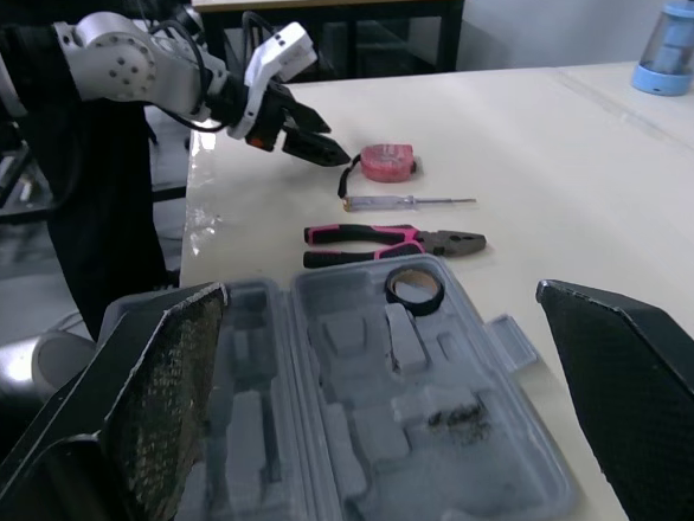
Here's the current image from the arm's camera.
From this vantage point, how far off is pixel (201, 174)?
49.4 cm

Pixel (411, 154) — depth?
49.4 cm

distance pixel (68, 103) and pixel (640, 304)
42.2 cm

